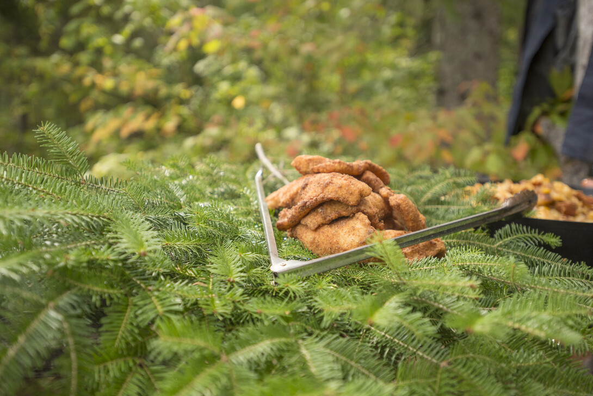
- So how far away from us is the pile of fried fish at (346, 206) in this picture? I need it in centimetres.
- 52.1 centimetres
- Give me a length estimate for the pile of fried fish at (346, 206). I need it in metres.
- 0.230 metres
